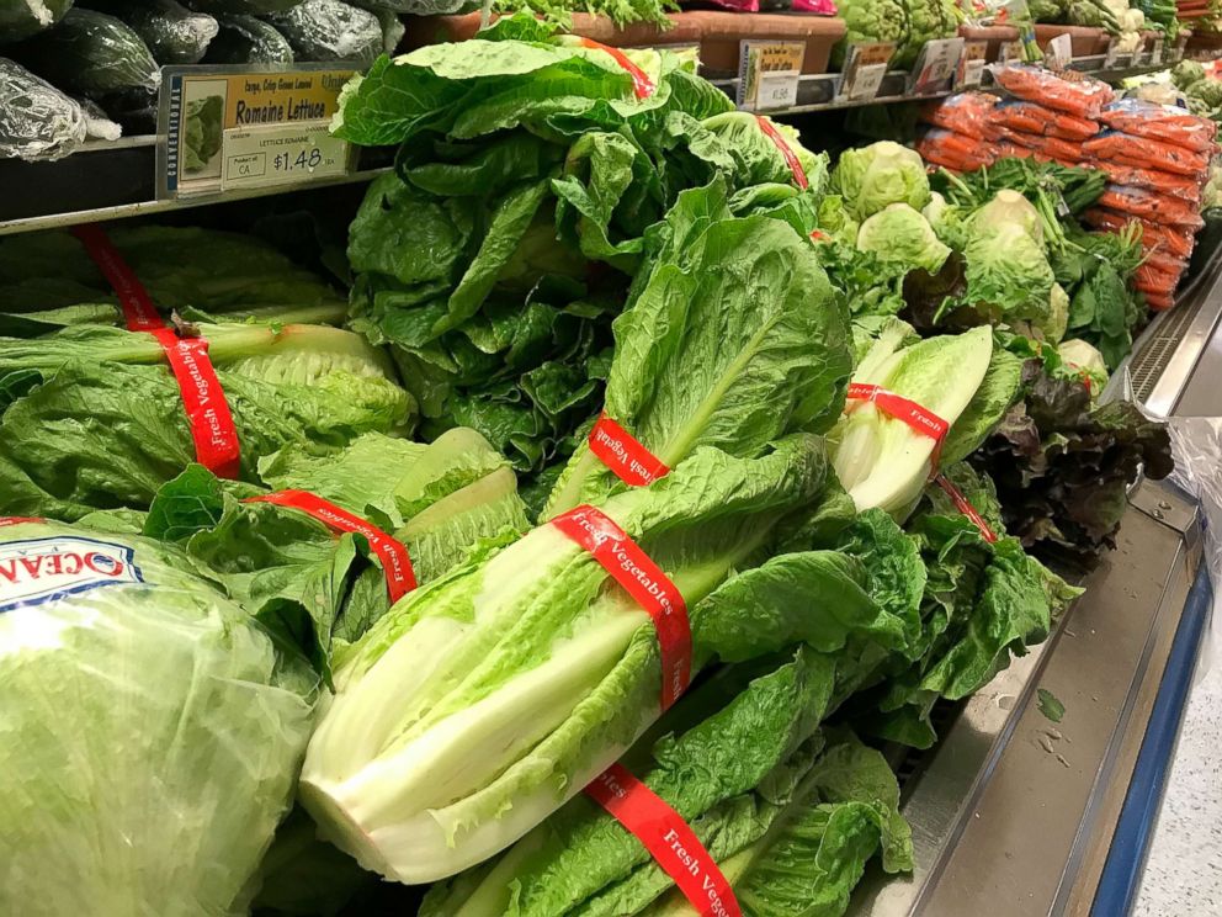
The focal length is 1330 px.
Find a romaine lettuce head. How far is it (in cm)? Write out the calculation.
Position in the image: (563, 662)
Edge pixels: (312, 810), (824, 480)
Apparent size = sqrt((824 - 312)^2 + (810 - 480)^2) = 609 px
Actual size ≈ 27.0 cm
Depth = focal length * actual size / apparent size = 1330 * 27.0 / 609 = 59.0 cm
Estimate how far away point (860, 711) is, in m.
0.752
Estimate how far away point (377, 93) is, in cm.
69.6
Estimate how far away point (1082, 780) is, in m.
0.804
